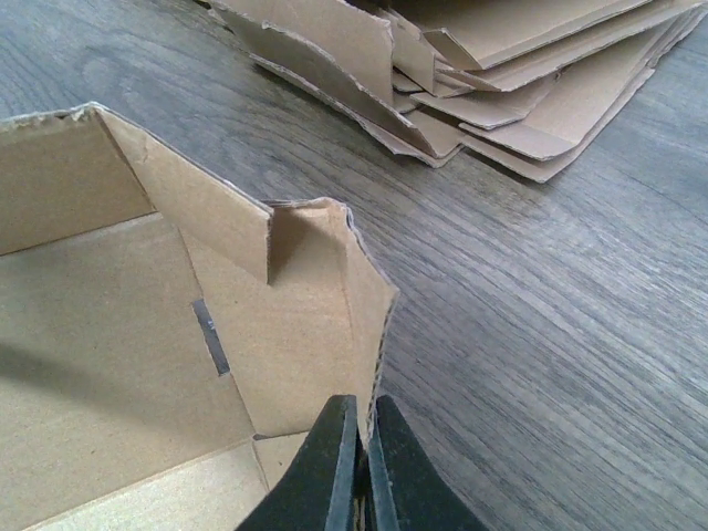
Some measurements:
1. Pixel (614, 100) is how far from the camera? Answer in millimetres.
That's 294 mm.
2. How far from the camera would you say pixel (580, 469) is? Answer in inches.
It's 7.0 in away.
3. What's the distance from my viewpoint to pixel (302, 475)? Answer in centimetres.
6.1 cm from the camera.
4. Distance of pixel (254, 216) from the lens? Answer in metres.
0.100 m or so.
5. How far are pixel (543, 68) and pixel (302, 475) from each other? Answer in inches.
About 11.8 in apart.
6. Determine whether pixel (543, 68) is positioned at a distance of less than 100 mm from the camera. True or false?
false
